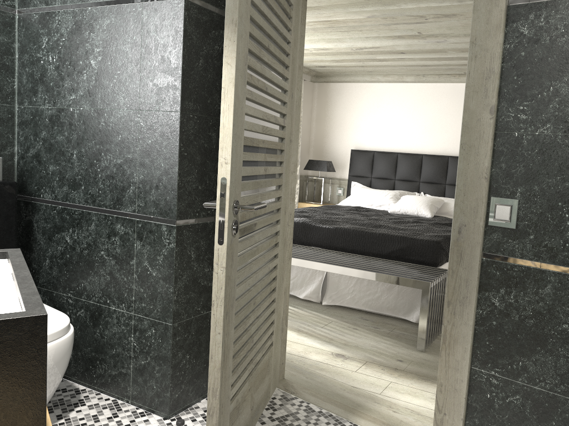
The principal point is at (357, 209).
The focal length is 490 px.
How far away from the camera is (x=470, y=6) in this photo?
4.02 meters

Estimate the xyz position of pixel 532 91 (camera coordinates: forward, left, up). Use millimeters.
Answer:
(2076, -748, 506)

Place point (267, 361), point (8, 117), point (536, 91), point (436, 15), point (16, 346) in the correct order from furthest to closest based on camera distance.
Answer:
point (436, 15) > point (8, 117) > point (267, 361) > point (536, 91) > point (16, 346)

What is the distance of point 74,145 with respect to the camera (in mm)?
2781

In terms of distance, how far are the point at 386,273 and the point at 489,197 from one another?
191 centimetres

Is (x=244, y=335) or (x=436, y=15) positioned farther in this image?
(x=436, y=15)

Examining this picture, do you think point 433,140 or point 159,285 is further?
point 433,140

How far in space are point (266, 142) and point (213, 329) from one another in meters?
0.92

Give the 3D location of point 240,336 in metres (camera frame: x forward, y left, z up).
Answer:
(2.25, 0.54, -0.59)

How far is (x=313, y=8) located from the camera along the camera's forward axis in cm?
438

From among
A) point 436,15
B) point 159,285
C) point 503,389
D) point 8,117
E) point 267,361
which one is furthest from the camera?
point 436,15

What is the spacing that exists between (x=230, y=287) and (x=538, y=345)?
134 centimetres

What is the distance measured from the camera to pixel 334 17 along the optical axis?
182 inches

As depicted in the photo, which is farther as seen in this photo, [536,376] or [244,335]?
[244,335]

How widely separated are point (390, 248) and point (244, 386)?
2.43 m

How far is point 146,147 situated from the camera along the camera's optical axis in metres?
2.54

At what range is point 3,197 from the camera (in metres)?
2.78

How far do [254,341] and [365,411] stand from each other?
2.84 feet

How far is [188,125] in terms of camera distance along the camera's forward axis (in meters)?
2.48

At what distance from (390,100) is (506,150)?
559cm

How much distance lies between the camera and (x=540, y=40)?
6.72ft

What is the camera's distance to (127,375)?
270 cm

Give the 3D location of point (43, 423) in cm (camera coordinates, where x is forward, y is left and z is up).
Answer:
(112, 72, -49)
